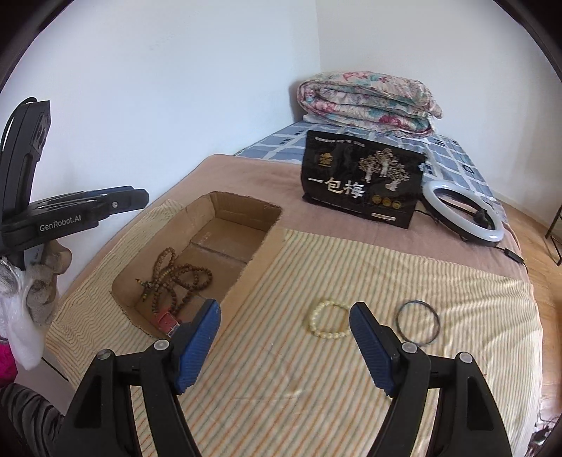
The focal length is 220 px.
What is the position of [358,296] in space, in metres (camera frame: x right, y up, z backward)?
(0.103, -0.071, -0.279)

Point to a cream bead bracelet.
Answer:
(328,320)

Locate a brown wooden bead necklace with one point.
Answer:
(175, 278)

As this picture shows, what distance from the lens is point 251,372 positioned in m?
0.217

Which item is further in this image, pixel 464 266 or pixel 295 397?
pixel 464 266

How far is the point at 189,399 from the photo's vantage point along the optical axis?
0.190 meters

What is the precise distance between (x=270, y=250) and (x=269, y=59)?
92.0 cm

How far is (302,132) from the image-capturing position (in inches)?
36.11

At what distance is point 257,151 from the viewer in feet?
2.401

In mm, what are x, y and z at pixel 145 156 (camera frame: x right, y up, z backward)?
(-364, 233, -453)

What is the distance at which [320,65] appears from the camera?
3.656 feet

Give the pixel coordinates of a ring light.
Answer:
(464, 213)

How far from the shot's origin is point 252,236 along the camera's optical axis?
0.375m

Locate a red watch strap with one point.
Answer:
(166,320)

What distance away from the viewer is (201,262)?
339 millimetres

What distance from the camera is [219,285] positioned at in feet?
0.999

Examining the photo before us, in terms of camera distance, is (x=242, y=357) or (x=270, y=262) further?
(x=270, y=262)

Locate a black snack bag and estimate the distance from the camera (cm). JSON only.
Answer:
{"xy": [362, 182], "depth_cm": 37.3}

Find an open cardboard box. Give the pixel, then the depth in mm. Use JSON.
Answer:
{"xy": [271, 242], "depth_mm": 306}

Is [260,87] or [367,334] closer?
[367,334]

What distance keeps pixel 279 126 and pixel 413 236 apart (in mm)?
884

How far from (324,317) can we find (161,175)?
557mm

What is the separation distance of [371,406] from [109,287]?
463 millimetres
